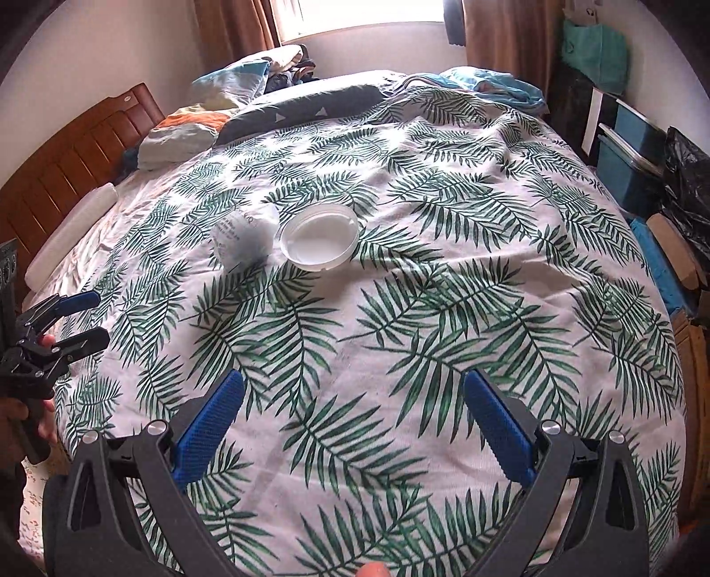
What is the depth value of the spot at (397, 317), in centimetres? ~23.6 centimetres.
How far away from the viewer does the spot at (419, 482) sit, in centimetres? ~14.8 centimetres.
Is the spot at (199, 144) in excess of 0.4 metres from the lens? Yes.
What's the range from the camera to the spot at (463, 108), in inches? ~19.4 inches.
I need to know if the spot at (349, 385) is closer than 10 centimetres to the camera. No.
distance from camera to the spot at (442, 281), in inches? ~9.6 inches.
